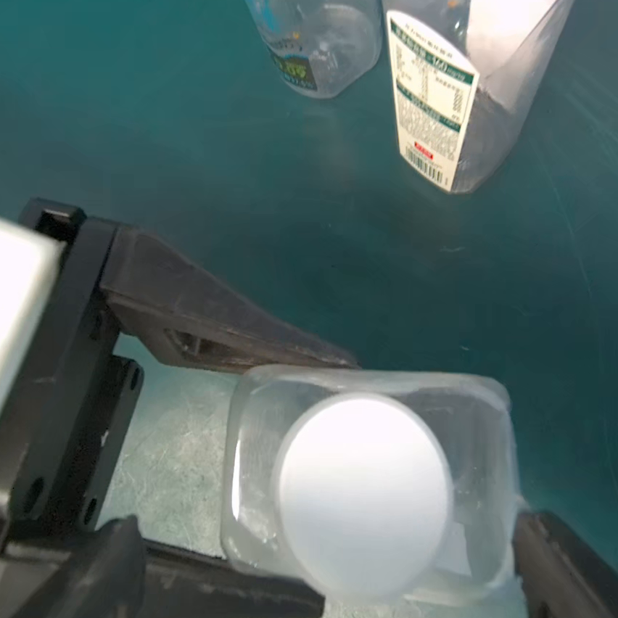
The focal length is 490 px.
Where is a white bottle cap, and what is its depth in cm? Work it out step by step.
Location: (365, 492)
Endpoints: (276, 500), (452, 494)
Apparent span = √((452 - 276)² + (500 - 494)²) = 176 px
Real span ≈ 3.7 cm
Depth = focal length × real span / apparent span = 490 × 3.7 / 176 = 10.3 cm
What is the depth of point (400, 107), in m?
0.244
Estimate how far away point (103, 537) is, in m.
0.081
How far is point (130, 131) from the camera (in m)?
0.340
